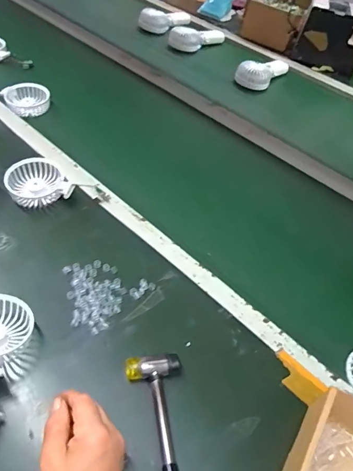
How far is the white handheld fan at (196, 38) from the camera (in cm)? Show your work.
Edges: (168, 35), (224, 41)
Physical span ~ 16.5 cm
Span in pixels = sqrt((224 - 168)**2 + (41 - 35)**2) = 56 px
Focal length ~ 380 px
Distance = focal length * physical span / span in pixels = 380 * 16.5 / 56 = 112.0 cm
